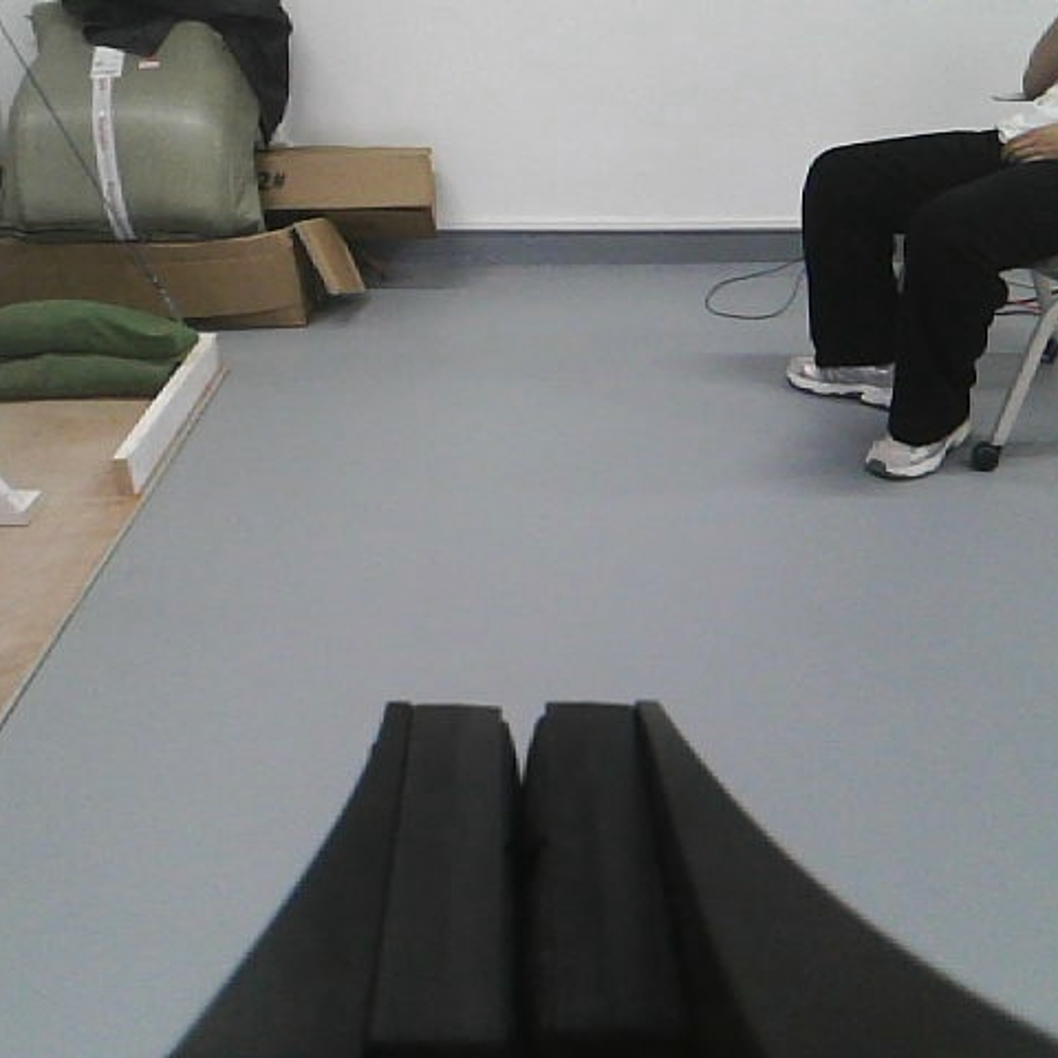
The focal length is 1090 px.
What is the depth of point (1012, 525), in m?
1.949
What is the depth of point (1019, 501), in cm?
202.9
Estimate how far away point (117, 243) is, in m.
2.724
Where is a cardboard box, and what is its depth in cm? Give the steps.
Location: (373, 192)
Opposite edges: (346, 148), (346, 236)
Span in the image = 236 - 148 = 88 px
Real span: about 23.4 cm
Distance from the camera = focal length * real span / span in the image = 1090 * 23.4 / 88 = 289.8 cm
